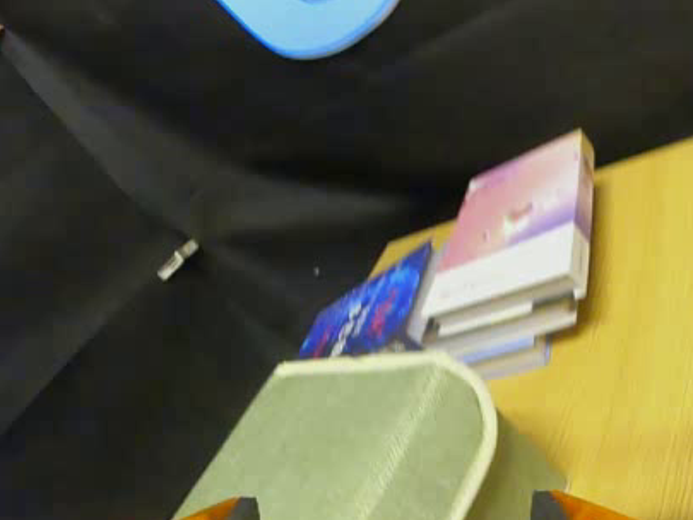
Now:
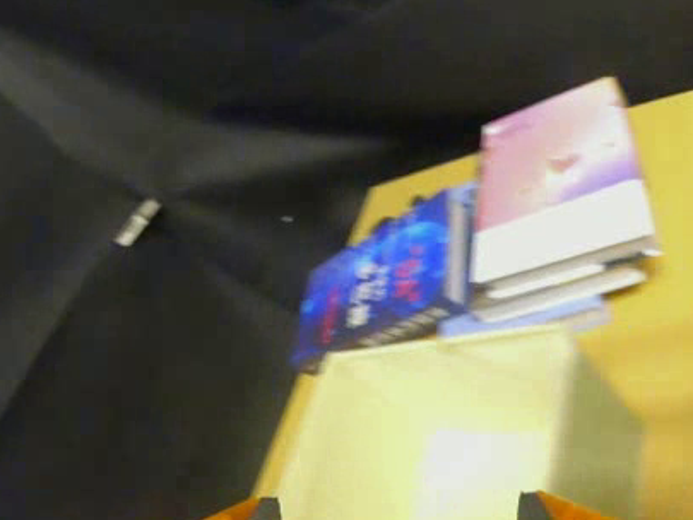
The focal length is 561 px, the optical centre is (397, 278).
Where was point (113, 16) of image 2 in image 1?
[163, 69]
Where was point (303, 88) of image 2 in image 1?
[325, 144]
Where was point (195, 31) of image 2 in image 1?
[232, 88]
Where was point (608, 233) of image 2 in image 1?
[538, 272]
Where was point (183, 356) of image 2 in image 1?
[202, 384]
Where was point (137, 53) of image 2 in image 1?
[184, 105]
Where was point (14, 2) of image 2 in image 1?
[79, 49]
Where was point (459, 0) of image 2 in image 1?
[454, 64]
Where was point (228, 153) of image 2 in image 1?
[262, 201]
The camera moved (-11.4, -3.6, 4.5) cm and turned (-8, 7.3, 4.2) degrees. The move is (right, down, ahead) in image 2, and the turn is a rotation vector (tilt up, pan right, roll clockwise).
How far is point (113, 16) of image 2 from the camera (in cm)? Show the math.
Same point in image 1: (163, 69)
Lens distortion: too large to triangulate
Depth by eye ≈ 71.5 cm
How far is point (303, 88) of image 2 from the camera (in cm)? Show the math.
Same point in image 1: (325, 144)
Lens distortion: too large to triangulate
Depth by eye ≈ 80.3 cm
